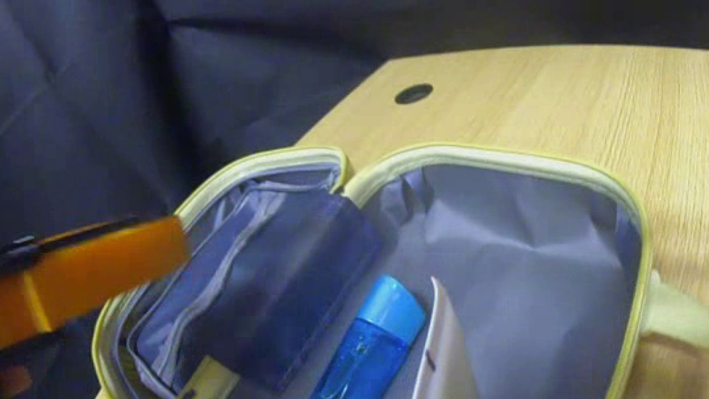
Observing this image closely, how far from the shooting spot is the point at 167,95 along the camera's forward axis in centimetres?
72.5

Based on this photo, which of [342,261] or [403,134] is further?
[403,134]

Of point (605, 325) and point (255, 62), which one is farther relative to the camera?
point (255, 62)

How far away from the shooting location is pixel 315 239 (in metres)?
0.28

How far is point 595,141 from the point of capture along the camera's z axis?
322mm

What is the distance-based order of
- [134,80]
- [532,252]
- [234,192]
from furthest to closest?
[134,80], [234,192], [532,252]

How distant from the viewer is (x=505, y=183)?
0.25 metres

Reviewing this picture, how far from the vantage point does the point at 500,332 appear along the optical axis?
0.23m

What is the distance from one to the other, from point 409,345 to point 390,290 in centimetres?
4.1

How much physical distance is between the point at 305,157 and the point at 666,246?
0.30 m

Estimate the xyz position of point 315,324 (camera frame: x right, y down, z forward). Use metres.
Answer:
(-0.030, 0.095, 0.278)

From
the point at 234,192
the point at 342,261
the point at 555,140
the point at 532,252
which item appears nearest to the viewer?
the point at 532,252

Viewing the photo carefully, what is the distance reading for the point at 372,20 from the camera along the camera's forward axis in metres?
0.54

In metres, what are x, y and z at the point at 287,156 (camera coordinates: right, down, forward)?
(-0.064, -0.047, 0.392)

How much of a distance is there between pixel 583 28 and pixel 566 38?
2.9 cm

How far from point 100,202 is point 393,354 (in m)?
0.72

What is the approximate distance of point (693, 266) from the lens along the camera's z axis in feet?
0.66

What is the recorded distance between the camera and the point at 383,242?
30.7 cm

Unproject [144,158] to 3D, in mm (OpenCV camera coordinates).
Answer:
(-359, -88, 650)

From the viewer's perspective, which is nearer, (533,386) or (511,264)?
(533,386)

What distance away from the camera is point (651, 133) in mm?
297

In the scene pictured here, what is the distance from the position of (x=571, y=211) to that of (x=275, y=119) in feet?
2.00

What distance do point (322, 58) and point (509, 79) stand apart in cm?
34.2
